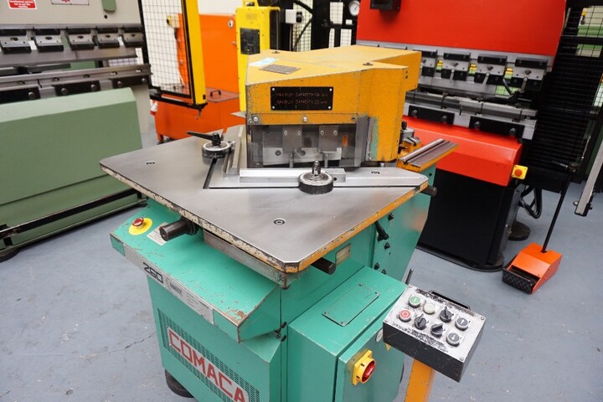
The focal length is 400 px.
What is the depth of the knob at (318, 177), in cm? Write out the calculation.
Edges: (298, 179), (334, 179)
Physical size ≈ 10.1 cm
Size in pixels = 334 − 298 = 36 px
Distance from the camera = focal length × physical size / size in pixels = 400 × 10.1 / 36 = 112.2 cm
